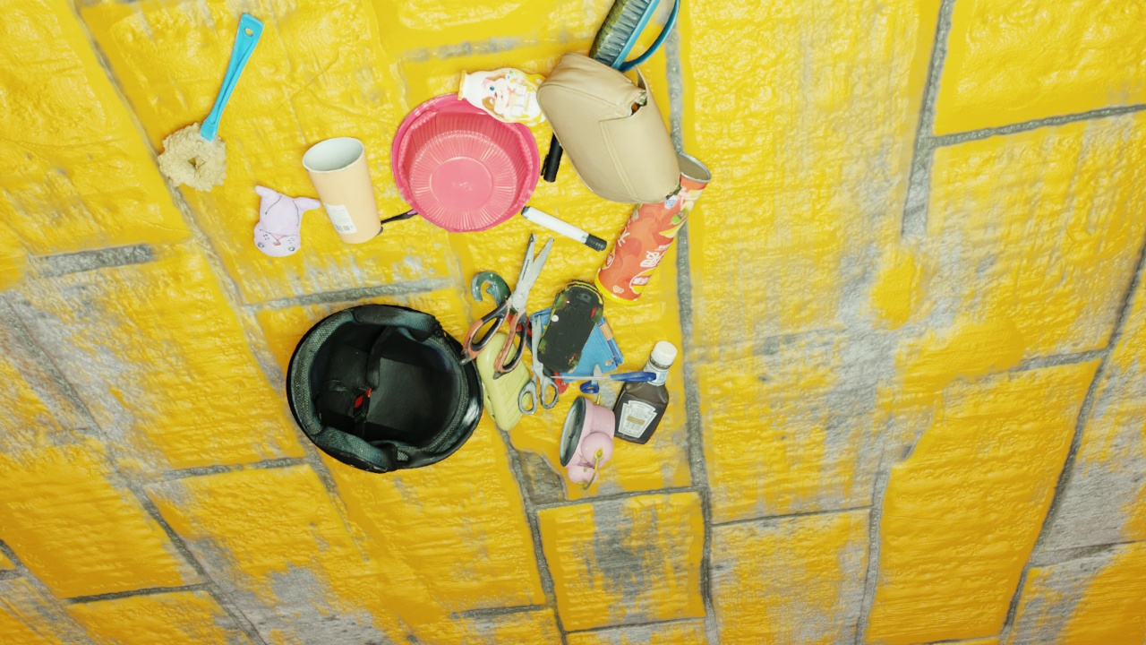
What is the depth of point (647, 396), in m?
1.306
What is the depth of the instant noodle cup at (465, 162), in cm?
104.5
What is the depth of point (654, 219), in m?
1.077
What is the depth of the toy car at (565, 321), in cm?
119.6
